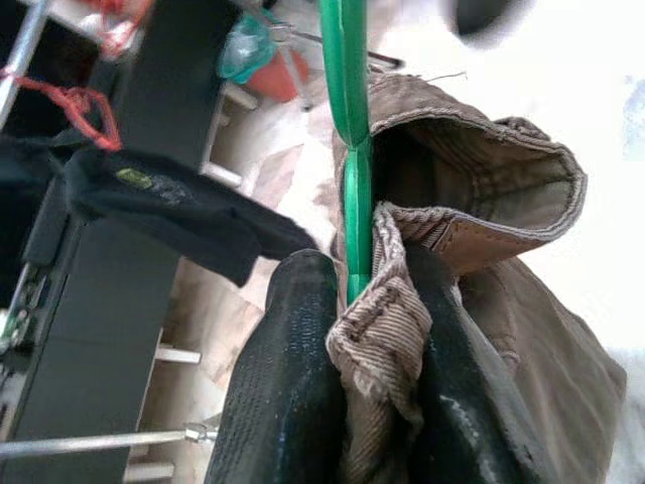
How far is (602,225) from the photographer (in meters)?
0.72

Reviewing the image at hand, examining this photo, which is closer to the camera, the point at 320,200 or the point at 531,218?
the point at 531,218

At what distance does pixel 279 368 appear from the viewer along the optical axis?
0.184 feet

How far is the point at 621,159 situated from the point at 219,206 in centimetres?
79.1

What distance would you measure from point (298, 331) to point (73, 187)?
2.514 feet

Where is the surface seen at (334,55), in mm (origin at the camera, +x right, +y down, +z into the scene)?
(1, -30, 64)

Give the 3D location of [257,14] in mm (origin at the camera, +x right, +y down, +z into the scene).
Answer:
(-191, -634, 1109)

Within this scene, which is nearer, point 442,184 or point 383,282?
point 383,282

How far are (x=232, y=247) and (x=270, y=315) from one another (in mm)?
778

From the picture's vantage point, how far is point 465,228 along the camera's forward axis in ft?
0.28

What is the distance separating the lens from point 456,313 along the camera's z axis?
6.5cm

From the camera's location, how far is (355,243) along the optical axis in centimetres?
7.7

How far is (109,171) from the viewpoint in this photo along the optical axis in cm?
76.2

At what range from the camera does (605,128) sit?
76.8 cm

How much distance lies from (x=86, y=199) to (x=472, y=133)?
2.420 feet

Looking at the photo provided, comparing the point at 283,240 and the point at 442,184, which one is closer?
the point at 442,184

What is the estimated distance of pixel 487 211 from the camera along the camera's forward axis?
4.74 inches
